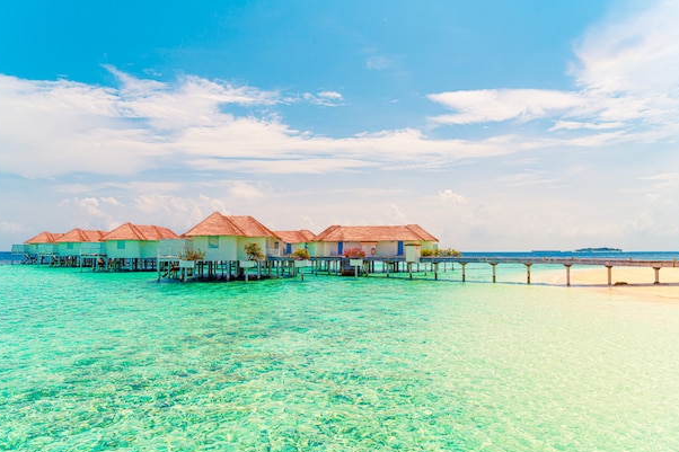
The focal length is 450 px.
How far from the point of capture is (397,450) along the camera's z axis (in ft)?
20.4

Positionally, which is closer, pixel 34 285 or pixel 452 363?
pixel 452 363

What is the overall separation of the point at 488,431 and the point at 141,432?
531cm

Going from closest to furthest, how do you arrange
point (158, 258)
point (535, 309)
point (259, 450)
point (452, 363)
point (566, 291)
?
1. point (259, 450)
2. point (452, 363)
3. point (535, 309)
4. point (566, 291)
5. point (158, 258)

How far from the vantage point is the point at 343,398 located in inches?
324

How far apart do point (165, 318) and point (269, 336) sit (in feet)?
18.3

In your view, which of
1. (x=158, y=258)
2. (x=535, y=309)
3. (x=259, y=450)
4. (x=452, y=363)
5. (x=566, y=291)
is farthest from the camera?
(x=158, y=258)

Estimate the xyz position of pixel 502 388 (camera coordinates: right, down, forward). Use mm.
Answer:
(3200, 3197, 8797)

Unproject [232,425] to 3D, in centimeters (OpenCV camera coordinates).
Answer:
(-169, 317, 707)

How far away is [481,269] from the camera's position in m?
69.1

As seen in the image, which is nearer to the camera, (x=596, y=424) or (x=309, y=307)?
(x=596, y=424)

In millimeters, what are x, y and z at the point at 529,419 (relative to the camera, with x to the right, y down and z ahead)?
(3083, 3154, 7272)

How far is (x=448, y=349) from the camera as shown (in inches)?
471

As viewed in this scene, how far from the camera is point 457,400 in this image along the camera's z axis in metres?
8.15

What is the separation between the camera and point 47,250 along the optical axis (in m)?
59.7

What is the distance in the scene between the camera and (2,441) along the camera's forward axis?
6503 mm

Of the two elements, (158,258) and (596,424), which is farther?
(158,258)

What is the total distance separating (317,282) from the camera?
3506cm

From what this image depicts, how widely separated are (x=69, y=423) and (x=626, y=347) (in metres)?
13.1

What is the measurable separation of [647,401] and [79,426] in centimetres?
970

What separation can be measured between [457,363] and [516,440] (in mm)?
4036

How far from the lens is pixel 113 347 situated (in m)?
12.2

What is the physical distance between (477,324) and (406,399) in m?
8.39
